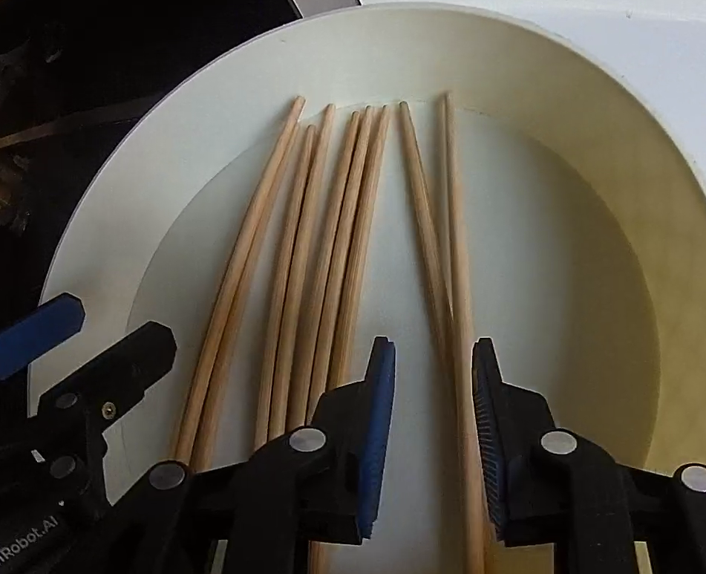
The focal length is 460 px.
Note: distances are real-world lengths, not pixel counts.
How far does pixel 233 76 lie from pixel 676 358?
0.751ft

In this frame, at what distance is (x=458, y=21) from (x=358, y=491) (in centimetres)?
16.9

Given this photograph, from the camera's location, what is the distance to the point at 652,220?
0.13 m

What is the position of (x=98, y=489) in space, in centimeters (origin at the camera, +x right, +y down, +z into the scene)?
(-6.2, 4.8, 8.8)

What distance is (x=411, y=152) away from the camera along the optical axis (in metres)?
0.20

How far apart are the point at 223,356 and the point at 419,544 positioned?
11.5 centimetres

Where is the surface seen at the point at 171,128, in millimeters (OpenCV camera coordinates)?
(-98, -80, 218)

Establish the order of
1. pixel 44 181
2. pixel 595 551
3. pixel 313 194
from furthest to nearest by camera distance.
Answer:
pixel 44 181
pixel 313 194
pixel 595 551

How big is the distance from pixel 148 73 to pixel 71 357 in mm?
238

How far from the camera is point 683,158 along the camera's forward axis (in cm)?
10.1

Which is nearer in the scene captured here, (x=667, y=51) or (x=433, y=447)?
(x=433, y=447)

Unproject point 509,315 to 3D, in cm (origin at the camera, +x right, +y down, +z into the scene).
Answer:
(5.8, 1.1, 16.4)

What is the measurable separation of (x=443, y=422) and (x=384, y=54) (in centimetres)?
16.1

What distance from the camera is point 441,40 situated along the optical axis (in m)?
0.17

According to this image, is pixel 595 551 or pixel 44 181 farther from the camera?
pixel 44 181

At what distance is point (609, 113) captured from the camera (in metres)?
0.13

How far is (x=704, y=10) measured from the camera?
0.18 meters

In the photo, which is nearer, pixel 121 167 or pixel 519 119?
pixel 519 119

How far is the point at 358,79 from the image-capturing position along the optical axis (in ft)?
0.69

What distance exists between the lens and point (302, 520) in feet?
0.23

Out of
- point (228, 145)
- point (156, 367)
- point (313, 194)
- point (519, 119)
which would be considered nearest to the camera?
point (156, 367)

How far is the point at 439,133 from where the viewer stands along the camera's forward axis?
201 mm

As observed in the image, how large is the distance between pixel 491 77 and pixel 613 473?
0.16 metres
